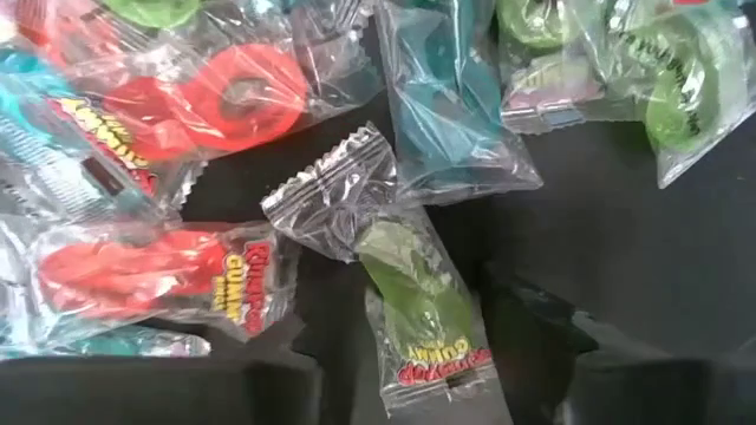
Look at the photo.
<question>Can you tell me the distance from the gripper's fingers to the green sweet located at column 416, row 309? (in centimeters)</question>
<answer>1.7</answer>
